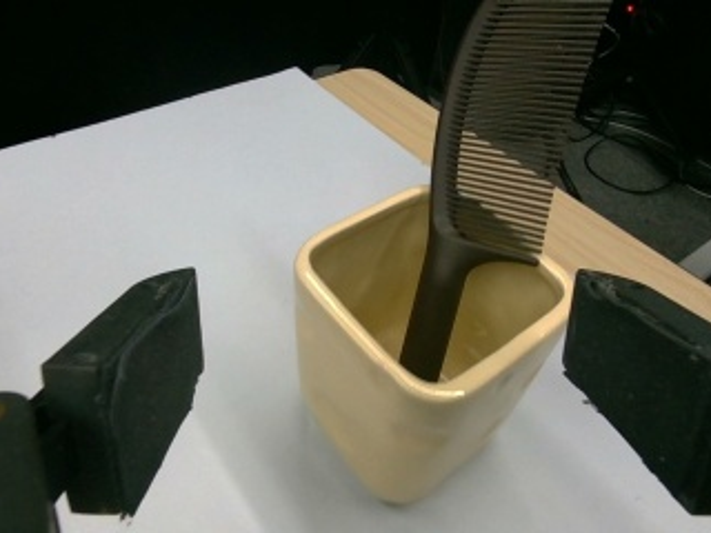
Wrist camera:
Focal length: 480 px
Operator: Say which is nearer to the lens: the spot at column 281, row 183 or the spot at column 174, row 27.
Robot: The spot at column 281, row 183
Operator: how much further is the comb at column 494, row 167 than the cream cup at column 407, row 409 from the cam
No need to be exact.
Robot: 24 mm
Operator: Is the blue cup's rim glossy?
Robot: The rim is glossy, but the cup is cream, not blue.
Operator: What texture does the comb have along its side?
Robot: Thin, evenly spaced teeth
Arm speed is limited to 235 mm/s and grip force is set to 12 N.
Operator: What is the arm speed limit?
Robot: The arm speed limit is 235 mm/s.
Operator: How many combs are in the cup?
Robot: There is one comb in the cup.
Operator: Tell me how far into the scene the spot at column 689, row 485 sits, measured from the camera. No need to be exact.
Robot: 68 mm
